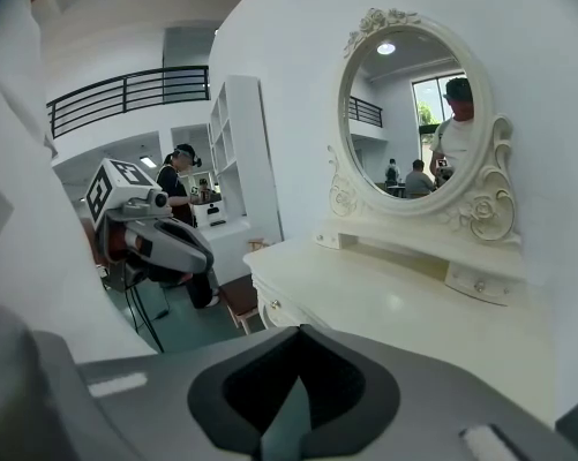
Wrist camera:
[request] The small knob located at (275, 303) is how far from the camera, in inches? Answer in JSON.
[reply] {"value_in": 23.1}
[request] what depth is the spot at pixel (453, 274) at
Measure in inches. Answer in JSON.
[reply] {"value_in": 12.4}
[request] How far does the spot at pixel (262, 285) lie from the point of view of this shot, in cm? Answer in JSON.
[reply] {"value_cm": 62.9}
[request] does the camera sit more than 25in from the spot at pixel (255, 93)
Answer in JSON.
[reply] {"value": true}
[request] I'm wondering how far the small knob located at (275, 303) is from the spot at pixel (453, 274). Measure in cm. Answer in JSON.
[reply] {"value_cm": 55.6}
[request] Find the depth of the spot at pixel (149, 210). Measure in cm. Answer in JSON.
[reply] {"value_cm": 19.5}
